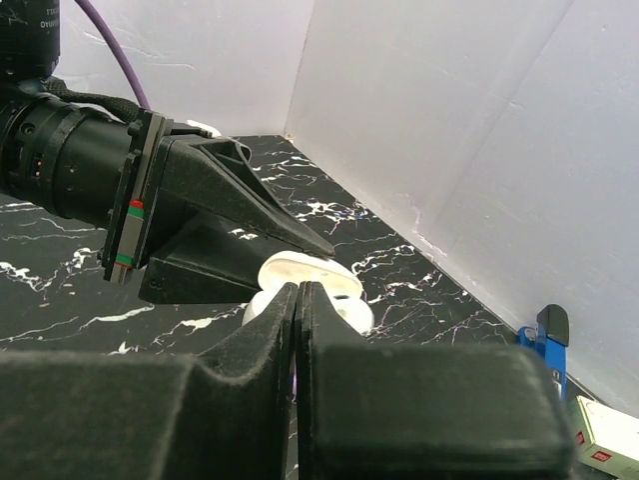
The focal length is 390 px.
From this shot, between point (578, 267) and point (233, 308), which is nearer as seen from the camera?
point (233, 308)

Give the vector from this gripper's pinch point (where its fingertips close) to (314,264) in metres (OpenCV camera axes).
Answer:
(0.005, -0.008, 0.022)

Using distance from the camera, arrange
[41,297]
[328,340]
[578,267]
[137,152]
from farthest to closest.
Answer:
[578,267]
[41,297]
[137,152]
[328,340]

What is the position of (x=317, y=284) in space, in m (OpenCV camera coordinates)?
(-0.001, 0.014, 0.139)

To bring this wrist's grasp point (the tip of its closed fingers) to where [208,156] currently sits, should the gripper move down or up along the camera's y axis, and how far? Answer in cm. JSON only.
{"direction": "up", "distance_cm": 5.6}

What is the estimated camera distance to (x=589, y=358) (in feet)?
1.587

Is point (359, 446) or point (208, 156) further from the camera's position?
point (208, 156)

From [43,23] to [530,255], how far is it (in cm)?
54.0

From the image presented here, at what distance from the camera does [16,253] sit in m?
0.382

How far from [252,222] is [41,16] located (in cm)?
12.6

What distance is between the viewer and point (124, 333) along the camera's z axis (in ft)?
1.137

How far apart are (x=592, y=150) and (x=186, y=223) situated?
18.23 inches

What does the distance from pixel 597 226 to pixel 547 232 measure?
0.055 metres

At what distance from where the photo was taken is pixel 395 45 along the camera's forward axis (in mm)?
612

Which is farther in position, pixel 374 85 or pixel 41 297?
pixel 374 85

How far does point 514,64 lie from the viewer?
0.493 metres

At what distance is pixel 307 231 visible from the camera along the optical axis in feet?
0.596

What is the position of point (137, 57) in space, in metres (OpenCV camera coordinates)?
(-0.276, -0.280, 0.586)

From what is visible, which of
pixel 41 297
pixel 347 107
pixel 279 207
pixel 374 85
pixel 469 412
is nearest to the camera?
pixel 469 412

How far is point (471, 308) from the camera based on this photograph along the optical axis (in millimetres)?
526

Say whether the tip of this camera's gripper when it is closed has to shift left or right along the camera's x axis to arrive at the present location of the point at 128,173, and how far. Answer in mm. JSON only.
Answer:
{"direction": "left", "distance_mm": 71}

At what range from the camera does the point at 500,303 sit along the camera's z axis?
0.550 meters

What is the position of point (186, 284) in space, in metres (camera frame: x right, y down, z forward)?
(-0.060, 0.018, 0.176)

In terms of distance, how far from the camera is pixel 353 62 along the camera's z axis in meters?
0.675

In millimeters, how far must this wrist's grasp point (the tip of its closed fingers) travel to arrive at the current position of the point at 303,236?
30

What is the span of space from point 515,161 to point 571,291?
179mm

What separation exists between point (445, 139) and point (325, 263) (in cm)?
47.2
